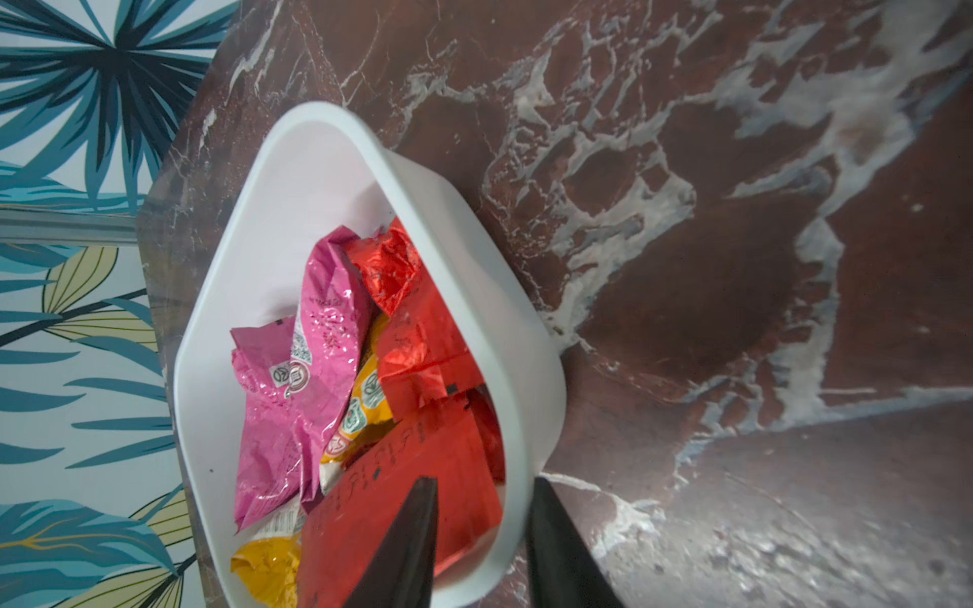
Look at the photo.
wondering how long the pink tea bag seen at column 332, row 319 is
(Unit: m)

about 0.121 meters

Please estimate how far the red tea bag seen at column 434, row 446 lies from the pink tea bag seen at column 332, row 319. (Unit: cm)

about 6.7 centimeters

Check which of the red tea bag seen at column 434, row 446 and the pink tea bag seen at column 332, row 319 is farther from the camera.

the pink tea bag

